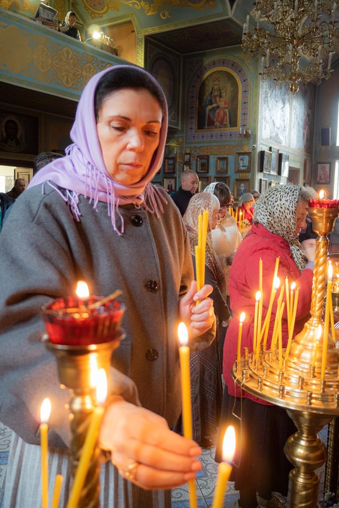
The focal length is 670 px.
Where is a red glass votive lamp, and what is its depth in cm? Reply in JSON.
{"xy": [82, 321], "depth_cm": 75.6}
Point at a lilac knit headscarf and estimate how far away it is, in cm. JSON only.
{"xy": [93, 166], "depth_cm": 139.2}
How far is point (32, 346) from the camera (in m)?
1.090
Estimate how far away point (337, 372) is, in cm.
153.7
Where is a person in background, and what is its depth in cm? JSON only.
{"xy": [209, 355], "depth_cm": 309.3}
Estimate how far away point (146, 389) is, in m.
1.435
